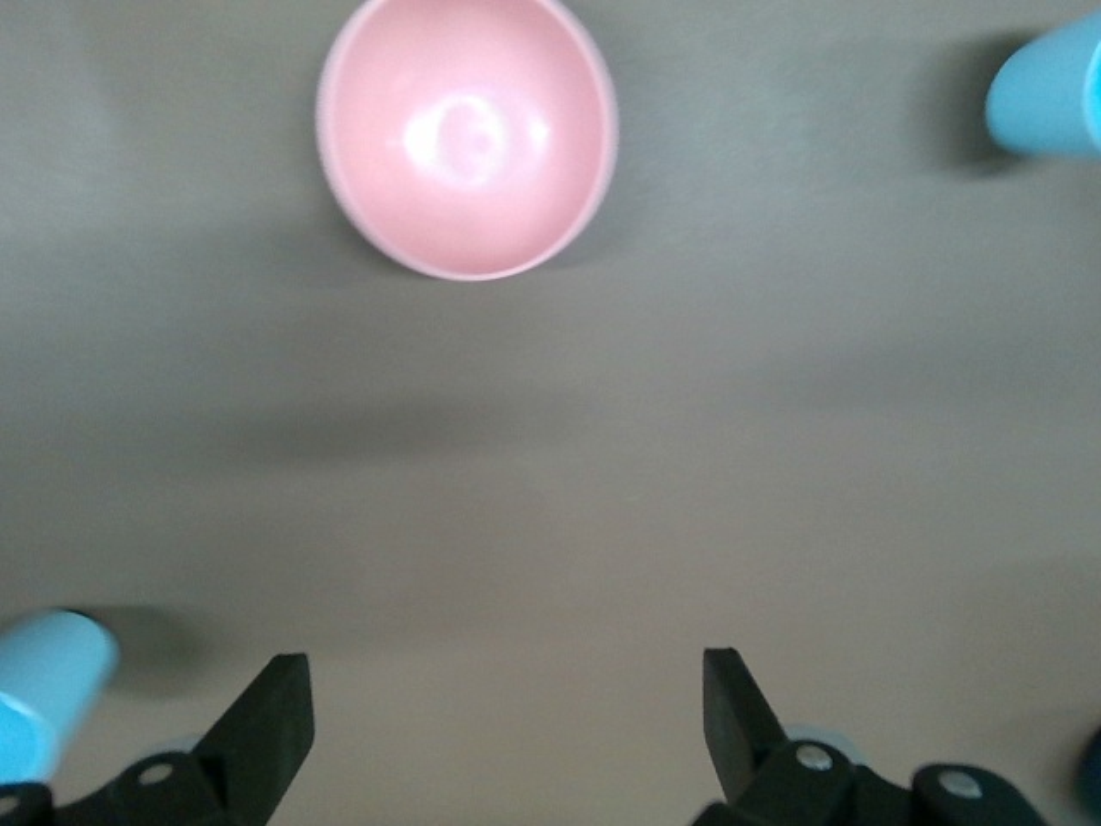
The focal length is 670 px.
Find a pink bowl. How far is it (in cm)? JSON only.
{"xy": [468, 136], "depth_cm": 34.4}
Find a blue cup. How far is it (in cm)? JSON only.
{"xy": [1045, 93], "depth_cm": 31.9}
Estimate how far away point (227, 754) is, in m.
0.113
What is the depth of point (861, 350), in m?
0.406
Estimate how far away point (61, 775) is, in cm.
47.5
